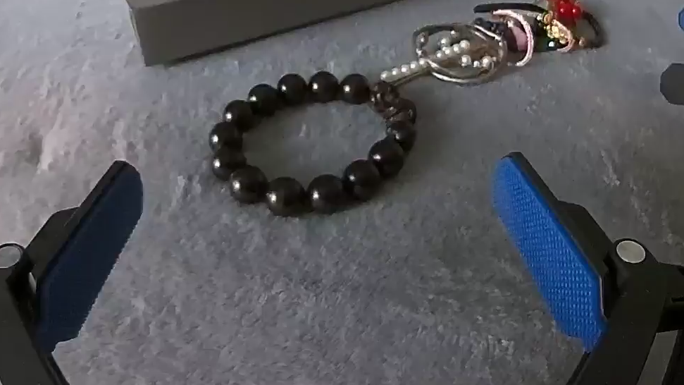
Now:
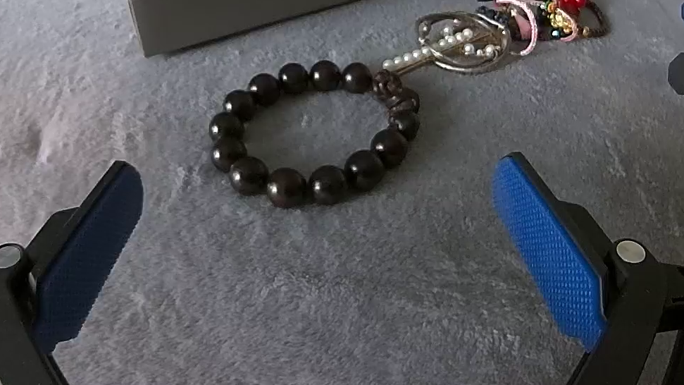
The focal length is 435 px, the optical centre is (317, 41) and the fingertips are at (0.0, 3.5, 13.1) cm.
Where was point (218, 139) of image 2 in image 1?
[217, 148]
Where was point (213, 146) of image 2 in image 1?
[213, 155]
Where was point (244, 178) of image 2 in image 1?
[243, 186]
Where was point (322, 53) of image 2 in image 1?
[321, 64]
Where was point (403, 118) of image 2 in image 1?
[400, 128]
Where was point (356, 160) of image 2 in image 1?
[354, 170]
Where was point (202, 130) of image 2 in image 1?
[202, 140]
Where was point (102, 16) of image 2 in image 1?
[103, 26]
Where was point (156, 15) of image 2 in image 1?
[156, 25]
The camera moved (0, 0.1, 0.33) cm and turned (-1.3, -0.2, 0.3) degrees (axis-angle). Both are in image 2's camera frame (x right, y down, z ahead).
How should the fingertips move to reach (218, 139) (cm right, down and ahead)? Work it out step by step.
In image 1: (217, 148)
Lens distortion: small
Corrected for the turn = (217, 148) rotated by (1.3, 0.2, -0.3) degrees = (220, 138)
Disparity in x = 220 - 218 = 2 px, too small to triangulate
Depth by eye: about 16.6 cm
Right of the camera: about -4.0 cm
Down from the camera: about 3.9 cm
From the fingertips = (right, down, depth) - fingertips = (-4.0, 3.9, 16.6) - (0.0, 3.5, 13.1) = (-4.0, 0.4, 3.5) cm
Between the fingers? no
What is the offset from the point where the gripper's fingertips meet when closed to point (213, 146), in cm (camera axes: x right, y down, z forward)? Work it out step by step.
In image 1: (213, 155)
Lens distortion: small
Corrected for the turn = (213, 155) rotated by (1.3, 0.2, -0.3) degrees = (216, 145)
Disparity in x = 216 - 213 = 3 px, too small to triangulate
Depth by eye: about 16.2 cm
Right of the camera: about -4.0 cm
Down from the camera: about 4.1 cm
From the fingertips = (right, down, depth) - fingertips = (-4.0, 4.1, 16.2) - (0.0, 3.5, 13.1) = (-4.0, 0.6, 3.1) cm
Between the fingers? no
